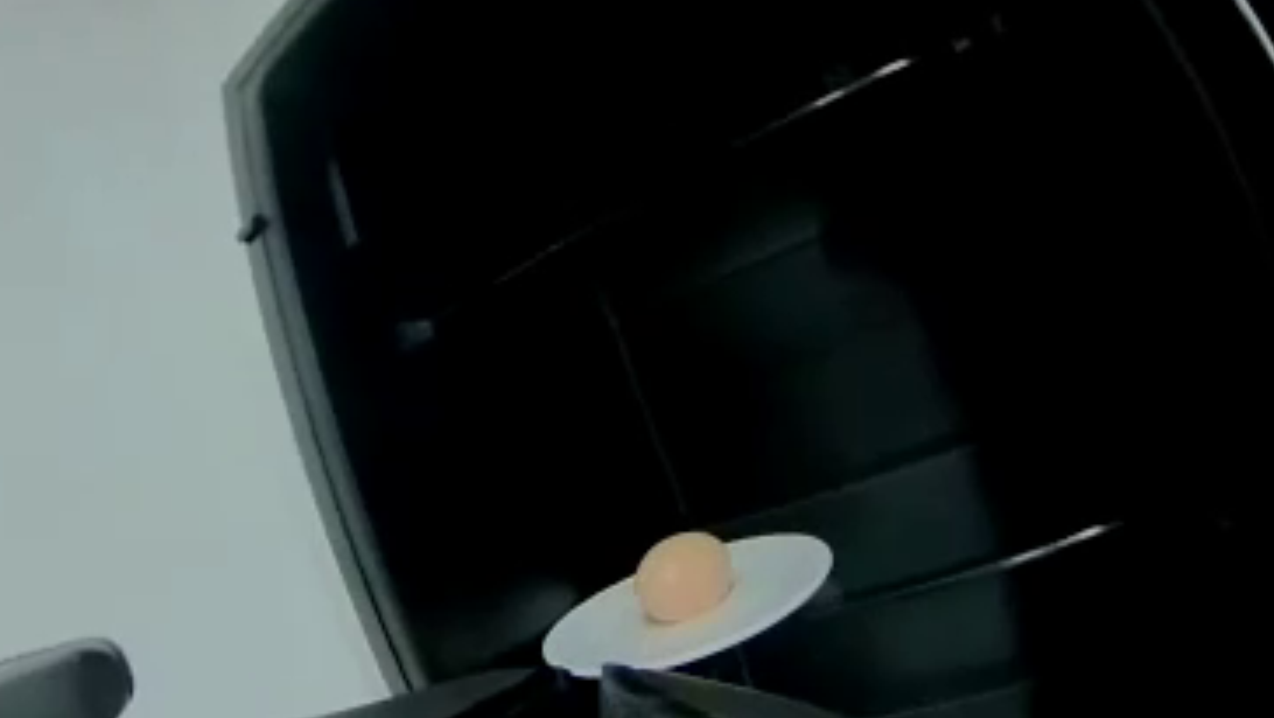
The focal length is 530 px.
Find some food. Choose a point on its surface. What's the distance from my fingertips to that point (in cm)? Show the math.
Where the fingertips would meet: pixel (536, 647), depth ~ 10.7 cm
Food: pixel (680, 576), depth ~ 24.8 cm
Ahead = object depth - fingertip depth = 24.8 - 10.7 = 14.1 cm
Right of the fingertips ~ 6.1 cm
Down from the fingertips ~ 3.4 cm
Distance = sqrt(ahead**2 + right**2 + down**2) = sqrt(14.1**2 + 6.1**2 + 3.4**2) = 15.7 cm
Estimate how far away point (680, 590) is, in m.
0.25
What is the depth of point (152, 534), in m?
0.62
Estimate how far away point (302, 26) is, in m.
0.23
